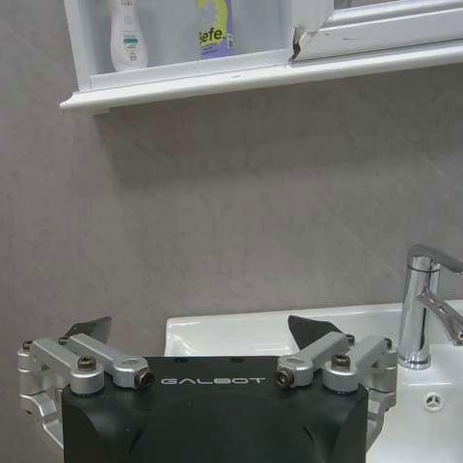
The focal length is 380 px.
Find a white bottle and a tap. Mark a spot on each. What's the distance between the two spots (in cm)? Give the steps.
White bottle: at (128, 50), depth ≈ 50.1 cm
Tap: at (424, 259), depth ≈ 51.8 cm
Offset across the image ≈ 49.3 cm
Depth offset = 51.8 − 50.1 = 1.7 cm
Distance = √(offset across the image² + depth offset²) = √(49.3² + 1.7²) = 49.3 cm
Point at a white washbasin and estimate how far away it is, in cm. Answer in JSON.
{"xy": [444, 429], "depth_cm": 54.1}
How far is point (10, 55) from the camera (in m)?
0.594
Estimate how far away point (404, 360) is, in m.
0.585
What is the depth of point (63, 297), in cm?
70.2
